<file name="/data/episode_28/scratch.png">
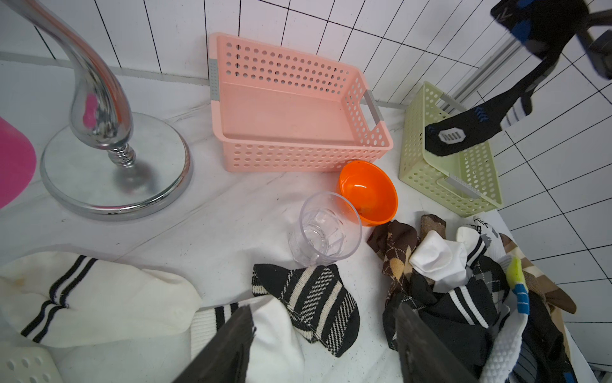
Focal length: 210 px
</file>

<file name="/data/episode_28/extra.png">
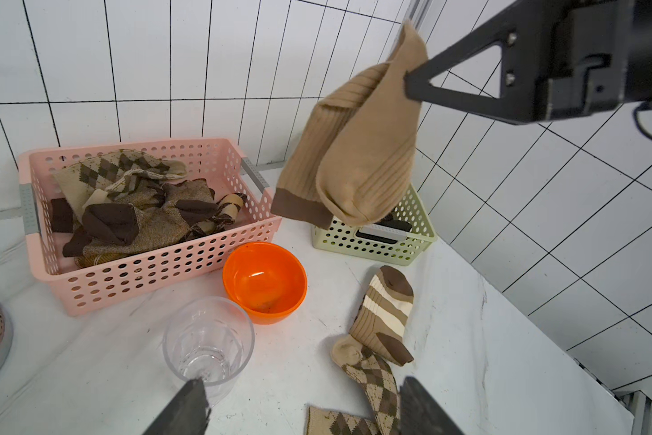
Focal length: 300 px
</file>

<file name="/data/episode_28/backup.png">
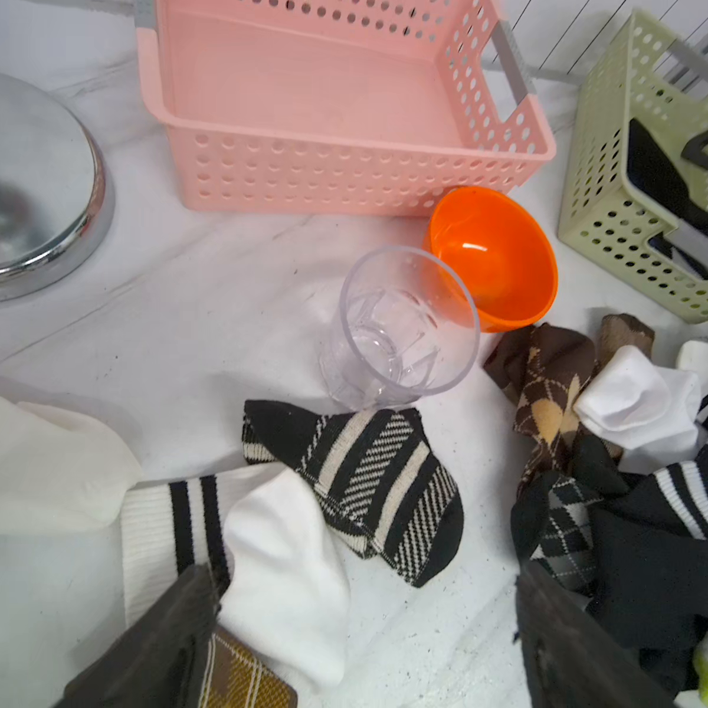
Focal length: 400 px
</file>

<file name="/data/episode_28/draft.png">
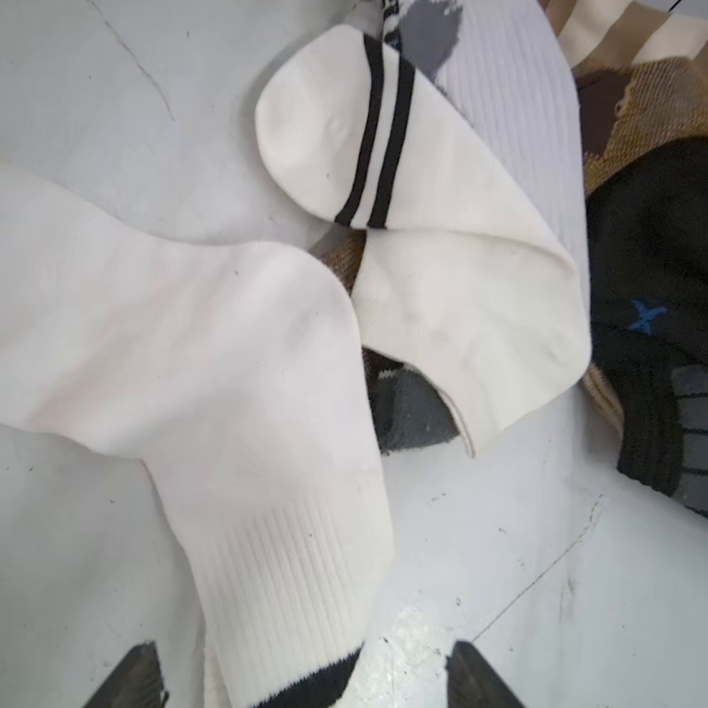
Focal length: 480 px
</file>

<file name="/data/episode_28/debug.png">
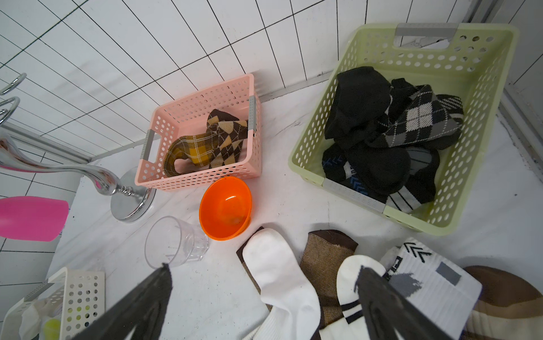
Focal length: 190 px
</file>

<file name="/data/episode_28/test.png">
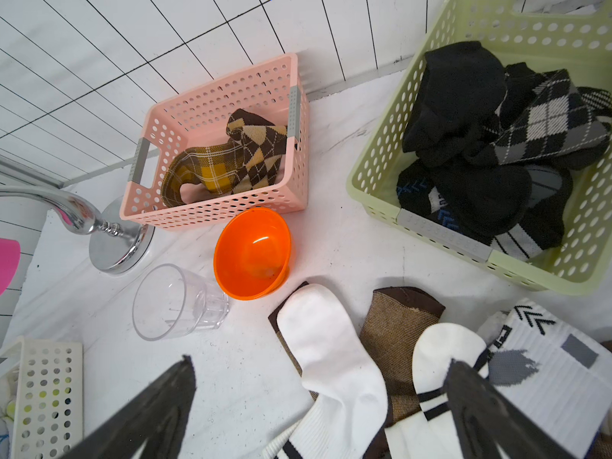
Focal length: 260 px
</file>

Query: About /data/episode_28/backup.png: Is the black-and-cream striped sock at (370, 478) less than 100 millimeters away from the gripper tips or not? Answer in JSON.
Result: {"answer": false}
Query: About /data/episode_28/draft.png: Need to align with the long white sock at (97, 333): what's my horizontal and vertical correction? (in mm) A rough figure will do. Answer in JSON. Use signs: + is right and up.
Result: {"right_mm": -63, "up_mm": 32}
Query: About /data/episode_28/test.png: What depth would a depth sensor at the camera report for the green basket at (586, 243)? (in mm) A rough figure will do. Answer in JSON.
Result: {"answer_mm": 207}
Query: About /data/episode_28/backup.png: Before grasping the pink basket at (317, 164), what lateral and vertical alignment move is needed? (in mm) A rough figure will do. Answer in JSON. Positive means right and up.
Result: {"right_mm": -21, "up_mm": 74}
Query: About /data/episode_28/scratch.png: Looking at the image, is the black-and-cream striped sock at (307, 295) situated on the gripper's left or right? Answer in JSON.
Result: {"answer": "left"}
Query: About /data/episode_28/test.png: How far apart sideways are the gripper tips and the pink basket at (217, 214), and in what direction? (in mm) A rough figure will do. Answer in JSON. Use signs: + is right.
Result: {"right_mm": -157}
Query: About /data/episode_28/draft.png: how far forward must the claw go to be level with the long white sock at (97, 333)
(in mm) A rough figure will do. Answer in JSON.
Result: {"answer_mm": 89}
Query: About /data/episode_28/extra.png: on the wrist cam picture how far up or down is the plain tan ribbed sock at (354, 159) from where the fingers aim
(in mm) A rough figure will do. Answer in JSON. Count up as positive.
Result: {"up_mm": 17}
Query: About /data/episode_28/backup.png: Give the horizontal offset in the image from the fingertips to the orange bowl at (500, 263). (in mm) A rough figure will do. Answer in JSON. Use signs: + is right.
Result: {"right_mm": 128}
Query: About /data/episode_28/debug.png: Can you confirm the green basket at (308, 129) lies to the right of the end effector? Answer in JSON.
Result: {"answer": true}
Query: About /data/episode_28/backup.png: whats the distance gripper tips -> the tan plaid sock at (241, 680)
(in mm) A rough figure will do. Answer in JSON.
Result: {"answer_mm": 135}
